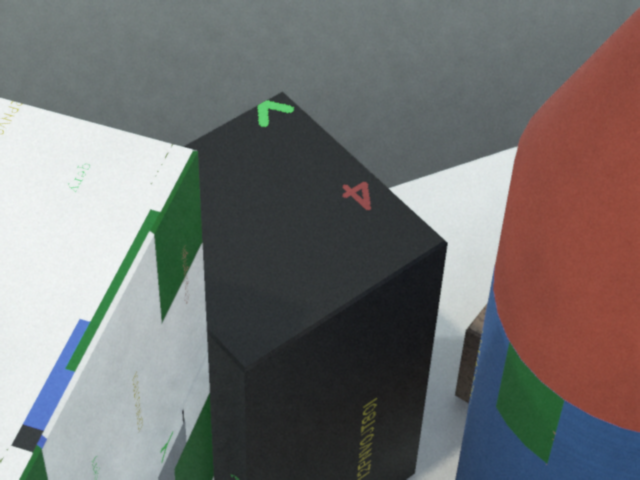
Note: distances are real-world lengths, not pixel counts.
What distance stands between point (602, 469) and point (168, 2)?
0.593 m

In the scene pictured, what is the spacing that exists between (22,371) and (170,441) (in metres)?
0.084

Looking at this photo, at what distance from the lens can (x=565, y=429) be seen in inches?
13.36

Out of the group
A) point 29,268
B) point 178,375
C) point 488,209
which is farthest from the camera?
point 488,209

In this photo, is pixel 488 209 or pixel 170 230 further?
pixel 488 209

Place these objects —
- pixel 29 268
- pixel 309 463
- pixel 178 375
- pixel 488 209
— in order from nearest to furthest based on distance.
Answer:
pixel 29 268, pixel 178 375, pixel 309 463, pixel 488 209

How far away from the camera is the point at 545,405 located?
339 millimetres

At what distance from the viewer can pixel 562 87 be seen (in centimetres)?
32.3

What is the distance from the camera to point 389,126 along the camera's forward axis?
105.5 cm

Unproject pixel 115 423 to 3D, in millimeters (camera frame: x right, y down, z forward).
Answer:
(-41, 37, 311)

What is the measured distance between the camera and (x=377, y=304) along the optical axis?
399 mm

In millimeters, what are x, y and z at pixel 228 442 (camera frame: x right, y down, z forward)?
(-24, 53, 411)

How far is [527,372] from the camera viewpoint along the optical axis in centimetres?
33.9

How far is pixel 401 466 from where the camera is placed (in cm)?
48.1

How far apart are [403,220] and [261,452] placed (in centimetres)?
7.1

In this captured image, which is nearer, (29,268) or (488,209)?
(29,268)

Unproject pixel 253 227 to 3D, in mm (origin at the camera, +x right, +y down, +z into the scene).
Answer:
(-17, -3, 404)

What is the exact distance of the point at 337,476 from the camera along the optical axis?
0.453m

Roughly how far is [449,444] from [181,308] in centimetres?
18.5

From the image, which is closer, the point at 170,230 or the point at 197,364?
the point at 170,230

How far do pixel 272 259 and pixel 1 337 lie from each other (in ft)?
0.400

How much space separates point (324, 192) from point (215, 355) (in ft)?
0.182

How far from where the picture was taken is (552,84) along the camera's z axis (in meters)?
1.098
